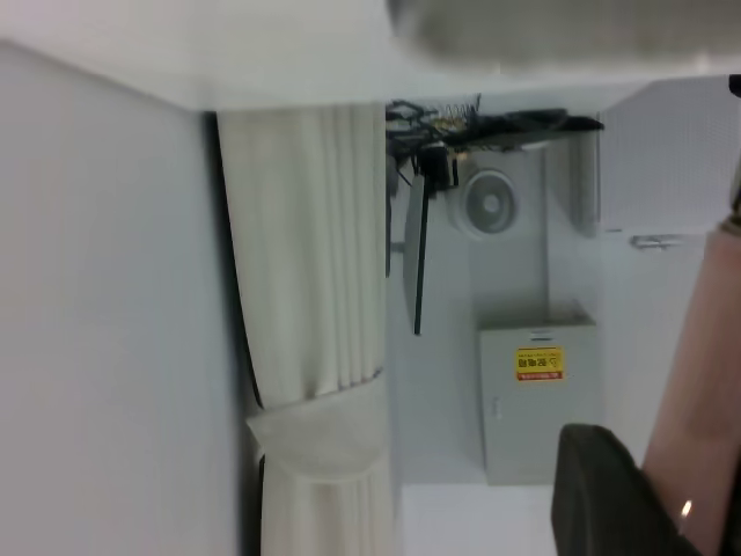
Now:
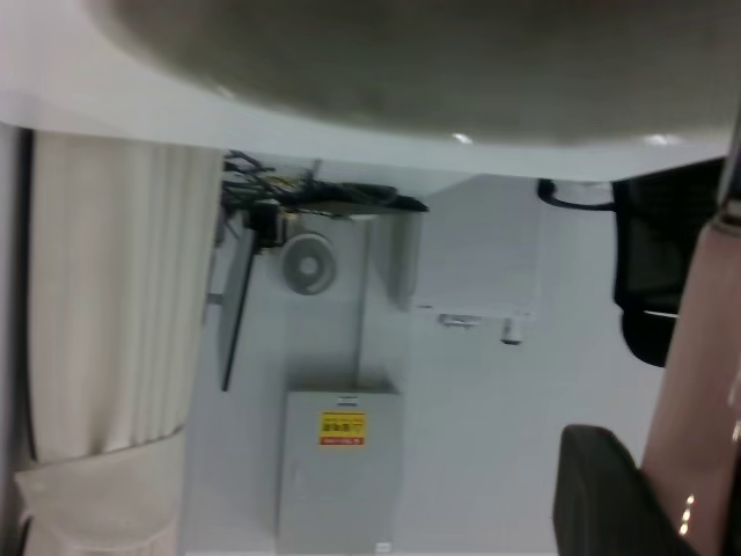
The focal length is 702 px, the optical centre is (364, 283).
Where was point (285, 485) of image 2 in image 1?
[487, 422]
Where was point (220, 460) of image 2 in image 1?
[422, 402]
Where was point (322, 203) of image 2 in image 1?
[489, 137]
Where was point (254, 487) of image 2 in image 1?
[457, 425]
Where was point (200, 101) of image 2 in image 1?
[356, 58]
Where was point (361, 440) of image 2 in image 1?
[560, 374]
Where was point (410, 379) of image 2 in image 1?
[606, 307]
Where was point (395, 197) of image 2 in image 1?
[566, 119]
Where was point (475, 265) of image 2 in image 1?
[667, 178]
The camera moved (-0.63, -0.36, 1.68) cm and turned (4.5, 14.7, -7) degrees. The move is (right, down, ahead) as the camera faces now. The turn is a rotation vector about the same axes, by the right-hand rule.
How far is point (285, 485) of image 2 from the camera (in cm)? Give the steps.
Same point in image 1: (487, 422)
Lens distortion: small
Without the rotation = (487, 422) rotated by (-4.5, -14.7, 7) degrees = (285, 482)
Shift in y = 482 - 485 = -3 px, too small to triangulate
Depth ≈ 305.0 cm
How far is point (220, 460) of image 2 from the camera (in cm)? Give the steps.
Same point in image 1: (422, 402)
Lens distortion: small
Without the rotation = (422, 402) rotated by (-4.5, -14.7, 7) degrees = (221, 457)
Shift in y = 457 - 460 = -3 px, too small to triangulate
Depth ≈ 309.8 cm
